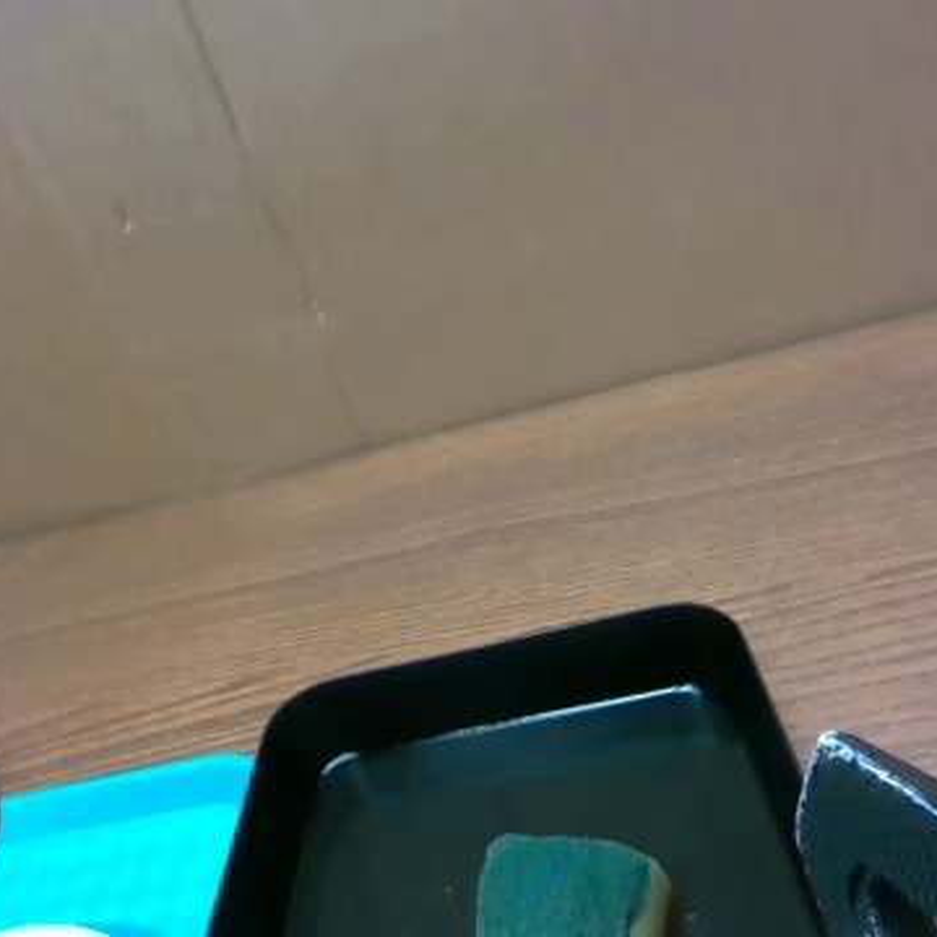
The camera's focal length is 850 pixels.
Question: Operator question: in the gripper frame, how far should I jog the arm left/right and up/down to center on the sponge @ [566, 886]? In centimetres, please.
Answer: 5.1 centimetres right, 14.6 centimetres down.

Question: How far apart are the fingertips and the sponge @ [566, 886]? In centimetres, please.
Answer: Roughly 18.6 centimetres.

